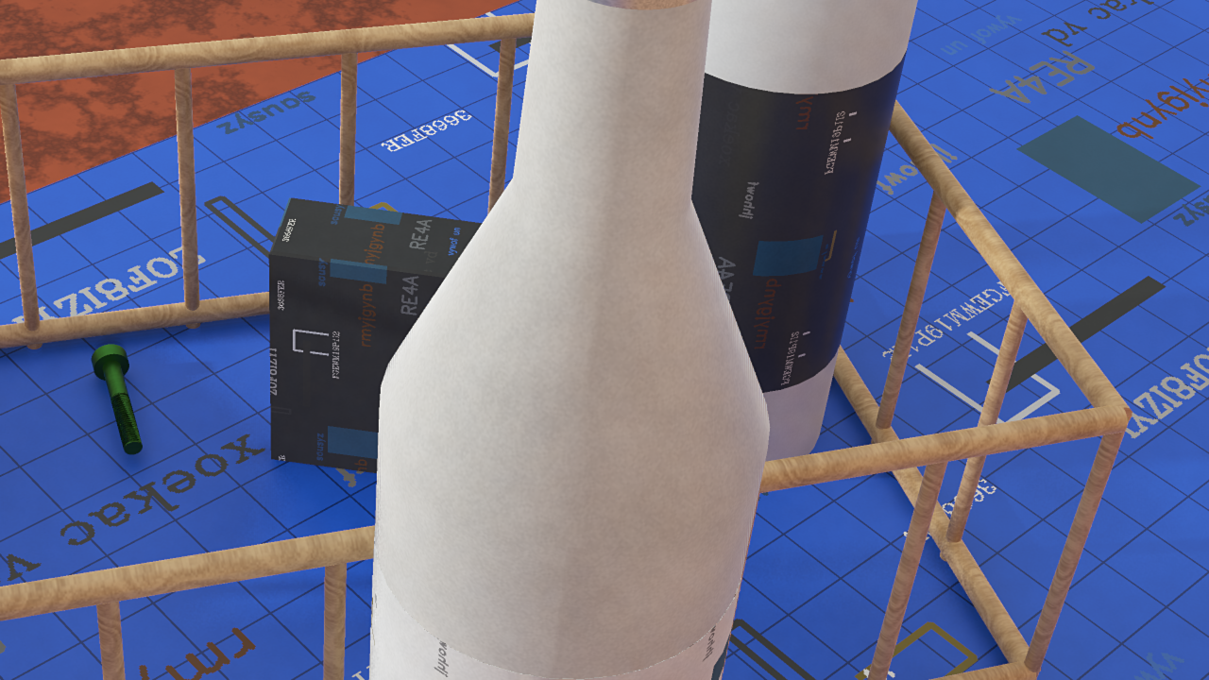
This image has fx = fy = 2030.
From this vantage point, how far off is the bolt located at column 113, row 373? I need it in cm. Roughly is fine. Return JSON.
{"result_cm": 65}

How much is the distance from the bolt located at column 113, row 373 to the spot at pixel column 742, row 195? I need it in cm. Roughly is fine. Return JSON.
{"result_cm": 22}

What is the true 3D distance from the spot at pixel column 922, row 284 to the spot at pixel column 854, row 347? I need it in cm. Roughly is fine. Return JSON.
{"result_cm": 9}

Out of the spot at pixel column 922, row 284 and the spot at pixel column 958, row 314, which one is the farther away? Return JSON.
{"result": "spot at pixel column 958, row 314"}

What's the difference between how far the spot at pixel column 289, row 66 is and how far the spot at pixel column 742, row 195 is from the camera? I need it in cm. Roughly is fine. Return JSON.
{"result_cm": 188}

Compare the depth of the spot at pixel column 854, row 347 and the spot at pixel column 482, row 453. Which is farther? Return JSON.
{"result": "spot at pixel column 854, row 347"}

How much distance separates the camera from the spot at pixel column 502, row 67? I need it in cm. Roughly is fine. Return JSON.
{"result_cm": 66}

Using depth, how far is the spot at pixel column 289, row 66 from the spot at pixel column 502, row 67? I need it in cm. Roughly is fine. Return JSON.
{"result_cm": 185}

